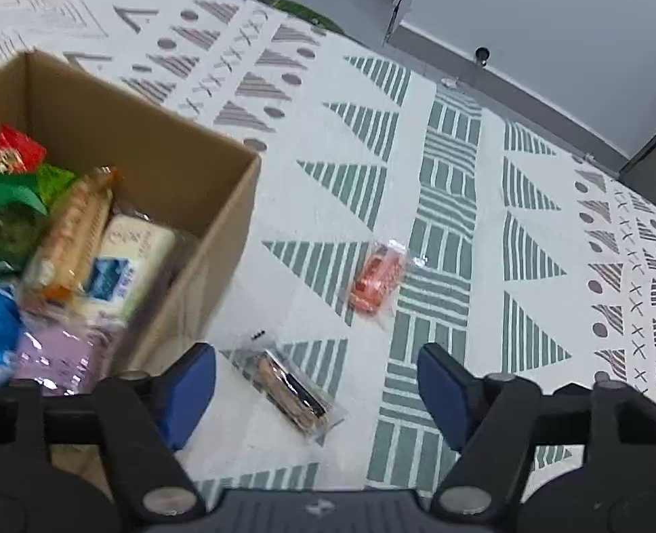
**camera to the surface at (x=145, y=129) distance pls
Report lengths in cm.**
From where the picture was taken, the surface at (x=145, y=129) is about 24.1 cm away.

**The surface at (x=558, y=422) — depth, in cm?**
The distance from the camera to the surface at (x=558, y=422) is 8.7 cm.

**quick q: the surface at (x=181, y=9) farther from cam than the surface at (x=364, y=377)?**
Yes

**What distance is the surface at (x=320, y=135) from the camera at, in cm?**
From the lens, the surface at (x=320, y=135) is about 40.9 cm away.

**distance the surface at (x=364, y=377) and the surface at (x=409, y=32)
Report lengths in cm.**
Going straight from the surface at (x=364, y=377) to the surface at (x=409, y=32) covers 133.3 cm.

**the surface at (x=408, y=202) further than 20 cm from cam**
Yes

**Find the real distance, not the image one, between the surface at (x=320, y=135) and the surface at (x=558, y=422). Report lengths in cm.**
Taking depth into account, the surface at (x=320, y=135) and the surface at (x=558, y=422) are 35.4 cm apart.

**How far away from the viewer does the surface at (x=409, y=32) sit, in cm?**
The distance from the camera to the surface at (x=409, y=32) comes out to 137.8 cm.

